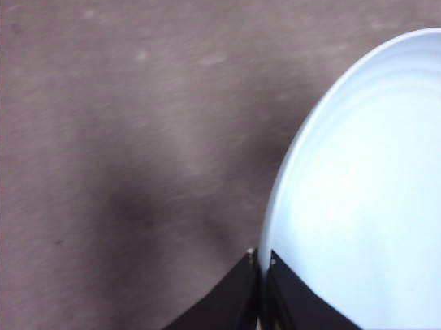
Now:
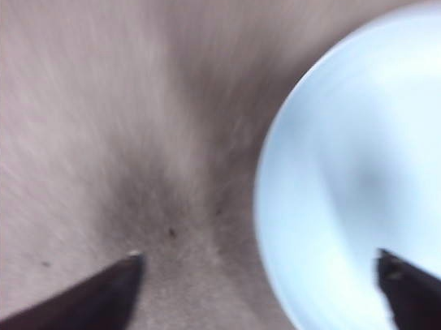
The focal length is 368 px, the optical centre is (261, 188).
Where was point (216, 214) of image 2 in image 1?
[174, 215]
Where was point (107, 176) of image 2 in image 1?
[102, 191]
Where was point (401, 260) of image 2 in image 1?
on the gripper
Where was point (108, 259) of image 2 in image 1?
[100, 242]
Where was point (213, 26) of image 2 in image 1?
[174, 112]
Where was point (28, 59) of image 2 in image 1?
[50, 120]
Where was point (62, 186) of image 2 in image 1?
[69, 197]
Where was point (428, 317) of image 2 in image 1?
on the gripper
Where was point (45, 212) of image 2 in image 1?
[56, 212]
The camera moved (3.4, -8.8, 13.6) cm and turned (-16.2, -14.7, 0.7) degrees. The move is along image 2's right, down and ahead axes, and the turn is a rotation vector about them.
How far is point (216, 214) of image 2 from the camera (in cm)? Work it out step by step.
Match in image 1: (174, 215)
Lens distortion: small
With the camera's turn undone = (174, 215) rotated by (16.2, 14.7, -0.7) degrees = (270, 110)
Disparity in y = 110 - 214 = -104 px
Pixels from centre = 110 - 188 = -78 px
Depth = (focal length · move down - pixels from centre · move ahead) / disparity = (368 · (-8.8) - (-78) · 13.6) / (-104) = (-3238.4 - (-1060.8)) / (-104) = -2177.6 / (-104) = 20.9 cm
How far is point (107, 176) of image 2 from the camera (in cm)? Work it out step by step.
Match in image 1: (102, 191)
Lens distortion: small
With the camera's turn undone = (102, 191) rotated by (16.2, 14.7, -0.7) degrees = (201, 89)
Disparity in x = 201 - 107 = 94 px
Pixels from centre = 201 - 261 = -60 px
Depth = (focal length · move right - pixels from centre · move ahead) / disparity = (368 · 3.4 - (-60) · 13.6) / 94 = (1251.2 - (-816)) / 94 = 2067.2 / 94 = 22.0 cm
